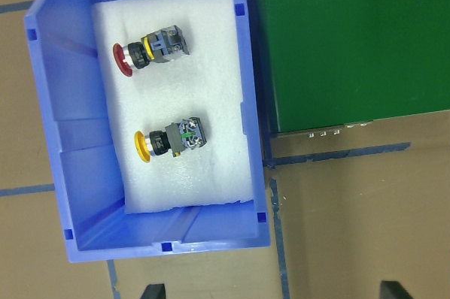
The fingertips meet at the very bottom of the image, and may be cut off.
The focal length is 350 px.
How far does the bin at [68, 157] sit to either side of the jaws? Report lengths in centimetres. left 18.7 centimeters
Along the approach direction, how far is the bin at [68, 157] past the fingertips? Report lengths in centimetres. 19.5 centimeters
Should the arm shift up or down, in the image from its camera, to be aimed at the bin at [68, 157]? up
